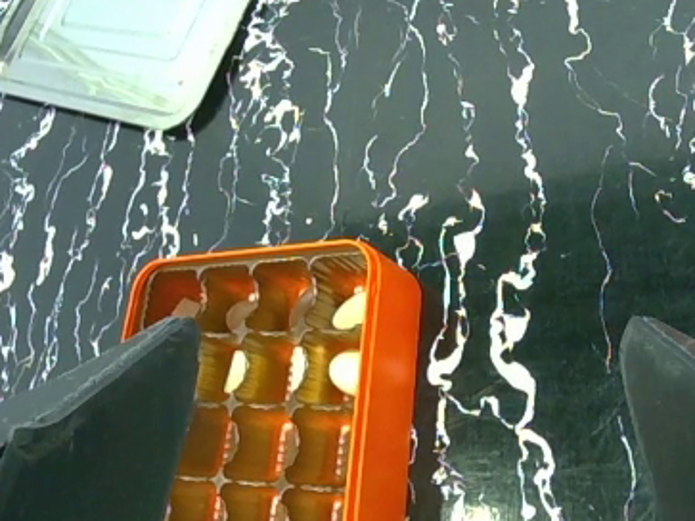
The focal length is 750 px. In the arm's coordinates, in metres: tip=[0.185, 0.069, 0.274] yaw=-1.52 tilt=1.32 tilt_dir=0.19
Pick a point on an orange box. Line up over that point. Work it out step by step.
Orange box: at (290, 485)
Where the gripper would land: (663, 473)
Offset right in the image ≈ -0.197 m
Offset up in the image ≈ 0.001 m
Image right, in the arm's axes = (cos(yaw), sin(yaw)) = (cos(-1.52), sin(-1.52)) = (0.051, -0.999)
Image up, in the arm's axes = (-sin(yaw), cos(yaw)) = (0.999, 0.051)
Move = offset right × image right + offset up × image up = -0.197 × (0.051, -0.999) + 0.001 × (0.999, 0.051) = (-0.009, 0.197) m
New position = tip + move = (0.185, 0.069) + (-0.009, 0.197) = (0.176, 0.266) m
Distance to move = √((-0.009)² + 0.197²) = 0.197 m
Lined up before moving (within 0.02 m)? 0.197 ≥ 0.02, so no
